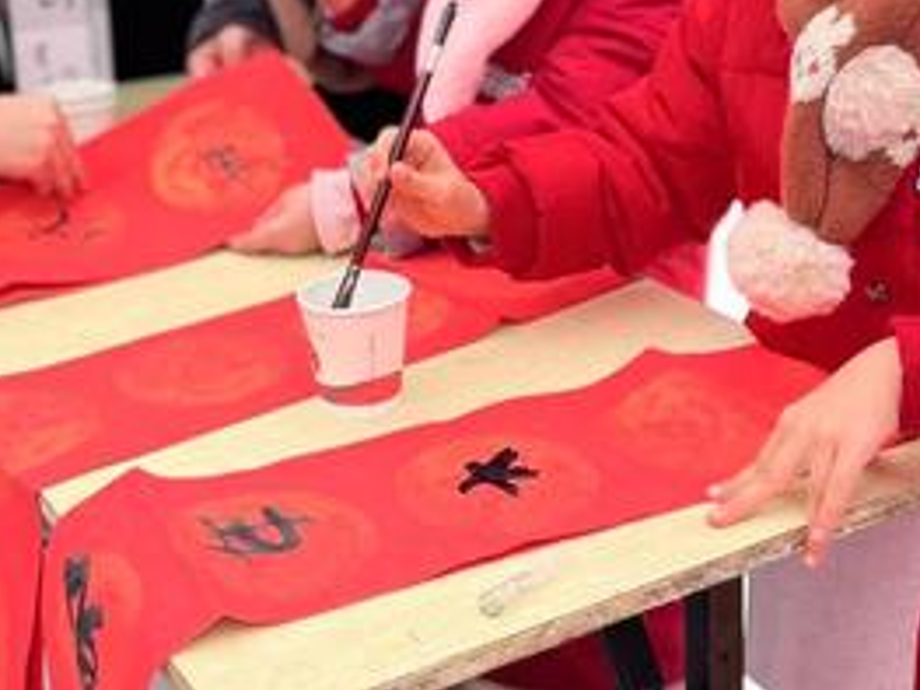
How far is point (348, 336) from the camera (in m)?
1.164
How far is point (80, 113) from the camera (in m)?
1.770
